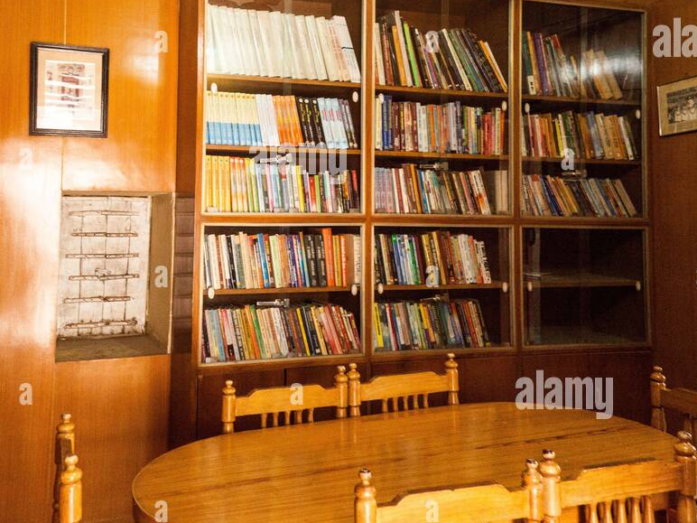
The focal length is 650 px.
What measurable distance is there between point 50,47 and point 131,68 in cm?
39

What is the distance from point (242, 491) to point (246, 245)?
153cm

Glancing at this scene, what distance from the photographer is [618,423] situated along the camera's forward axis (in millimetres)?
2492

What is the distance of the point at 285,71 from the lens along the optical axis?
10.3 ft

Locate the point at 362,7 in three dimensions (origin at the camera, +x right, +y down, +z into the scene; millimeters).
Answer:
(70, -1293, 3215)

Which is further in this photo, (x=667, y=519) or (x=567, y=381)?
(x=567, y=381)

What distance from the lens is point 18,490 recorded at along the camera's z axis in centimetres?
300

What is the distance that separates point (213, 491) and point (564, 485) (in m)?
0.88

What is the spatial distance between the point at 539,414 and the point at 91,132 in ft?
7.71

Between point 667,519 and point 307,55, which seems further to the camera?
point 307,55

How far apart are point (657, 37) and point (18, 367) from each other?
3.83m

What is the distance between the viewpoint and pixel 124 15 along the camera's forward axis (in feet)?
10.1

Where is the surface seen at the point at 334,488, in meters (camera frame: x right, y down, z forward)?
(-0.04, 0.61, 1.82)

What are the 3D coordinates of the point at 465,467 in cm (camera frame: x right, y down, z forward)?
(34, 60, 201)

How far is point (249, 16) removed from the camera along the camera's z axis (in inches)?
121

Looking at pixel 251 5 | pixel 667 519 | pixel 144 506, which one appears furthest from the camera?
pixel 251 5

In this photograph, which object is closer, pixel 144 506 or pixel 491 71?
pixel 144 506

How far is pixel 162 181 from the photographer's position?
126 inches

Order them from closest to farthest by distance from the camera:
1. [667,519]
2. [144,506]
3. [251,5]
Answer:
1. [144,506]
2. [667,519]
3. [251,5]

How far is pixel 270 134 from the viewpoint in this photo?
10.2 ft

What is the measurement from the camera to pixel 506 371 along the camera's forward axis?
3.61 m

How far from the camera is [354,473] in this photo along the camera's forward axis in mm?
1919

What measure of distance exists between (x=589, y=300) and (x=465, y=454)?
2105mm
